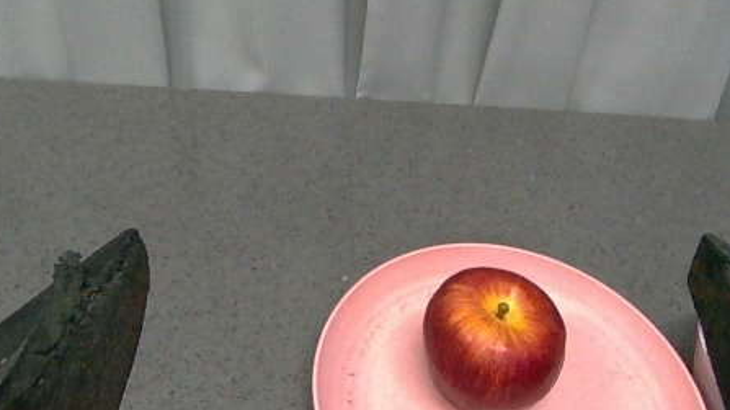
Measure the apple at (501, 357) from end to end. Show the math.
Real size ≈ 8.0 cm
Edge pixels: (459, 273), (526, 408)
Apparent size = √((526 − 459)² + (408 − 273)²) = 151 px
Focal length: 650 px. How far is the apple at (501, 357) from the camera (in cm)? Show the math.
Distance = focal length × real size ÷ apparent size = 650 × 8.0 ÷ 151 = 34.4 cm
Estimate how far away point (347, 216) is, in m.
0.539
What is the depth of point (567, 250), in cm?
52.3
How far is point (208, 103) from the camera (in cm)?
67.5
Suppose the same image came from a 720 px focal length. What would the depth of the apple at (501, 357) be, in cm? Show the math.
Distance = focal length × real size ÷ apparent size = 720 × 8.0 ÷ 151 = 38.1 cm
